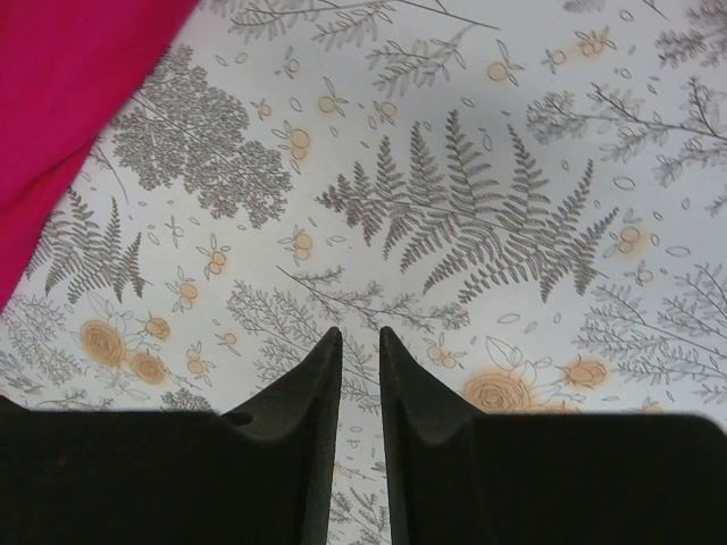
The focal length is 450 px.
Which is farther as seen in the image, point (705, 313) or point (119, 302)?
point (119, 302)

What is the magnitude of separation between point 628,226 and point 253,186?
0.674 feet

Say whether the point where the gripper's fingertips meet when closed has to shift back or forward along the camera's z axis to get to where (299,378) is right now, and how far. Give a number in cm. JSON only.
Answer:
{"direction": "back", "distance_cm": 5.1}

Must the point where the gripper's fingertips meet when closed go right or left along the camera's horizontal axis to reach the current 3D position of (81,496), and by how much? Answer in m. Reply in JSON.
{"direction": "left", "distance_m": 0.018}

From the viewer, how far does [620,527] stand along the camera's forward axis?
1.14 inches

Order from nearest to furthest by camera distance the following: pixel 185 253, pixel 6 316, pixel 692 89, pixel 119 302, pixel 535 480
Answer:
pixel 535 480 < pixel 692 89 < pixel 185 253 < pixel 119 302 < pixel 6 316

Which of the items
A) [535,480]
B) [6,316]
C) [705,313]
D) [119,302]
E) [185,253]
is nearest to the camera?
[535,480]

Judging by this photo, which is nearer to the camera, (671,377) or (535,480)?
(535,480)

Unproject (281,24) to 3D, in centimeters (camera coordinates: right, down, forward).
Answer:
(-4.3, -13.1, 22.9)

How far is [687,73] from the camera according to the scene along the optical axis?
7.75 inches

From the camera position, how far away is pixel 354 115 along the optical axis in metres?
0.237

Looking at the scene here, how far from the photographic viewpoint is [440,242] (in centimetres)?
25.1

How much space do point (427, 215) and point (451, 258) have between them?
28mm

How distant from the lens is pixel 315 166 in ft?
0.826

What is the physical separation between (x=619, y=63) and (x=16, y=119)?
347 millimetres

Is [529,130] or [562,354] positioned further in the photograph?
[562,354]

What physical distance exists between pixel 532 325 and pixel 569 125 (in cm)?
10.9

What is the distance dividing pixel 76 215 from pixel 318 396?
29.3cm

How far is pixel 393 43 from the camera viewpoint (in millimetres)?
221

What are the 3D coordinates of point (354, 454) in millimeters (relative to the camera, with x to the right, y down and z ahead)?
(-6, 127, 320)

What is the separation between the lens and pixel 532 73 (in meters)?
0.211

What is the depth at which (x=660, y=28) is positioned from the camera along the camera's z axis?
194 millimetres

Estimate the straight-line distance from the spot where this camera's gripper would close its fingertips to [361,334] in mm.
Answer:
135

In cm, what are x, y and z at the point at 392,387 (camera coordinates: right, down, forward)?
(0.6, 2.4, 9.6)

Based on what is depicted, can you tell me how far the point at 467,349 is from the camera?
26.9 centimetres

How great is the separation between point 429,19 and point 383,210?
0.318ft

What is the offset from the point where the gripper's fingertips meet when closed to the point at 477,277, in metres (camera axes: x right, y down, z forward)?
(0.066, -0.019, 0.103)
